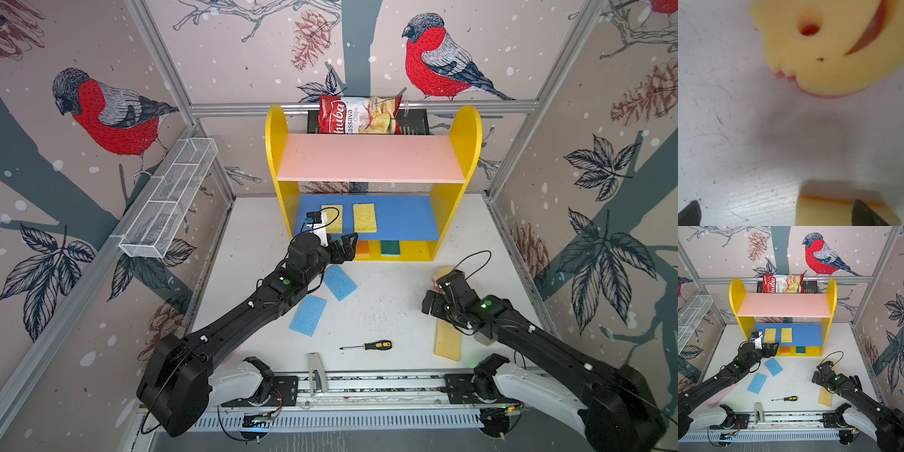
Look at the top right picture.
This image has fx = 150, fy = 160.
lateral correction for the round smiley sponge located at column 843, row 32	right
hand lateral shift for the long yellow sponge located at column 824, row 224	3.7 cm right
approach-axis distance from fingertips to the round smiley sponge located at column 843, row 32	4.3 cm
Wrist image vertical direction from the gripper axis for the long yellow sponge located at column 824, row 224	down
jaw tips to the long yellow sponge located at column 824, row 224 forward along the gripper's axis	0.9 cm
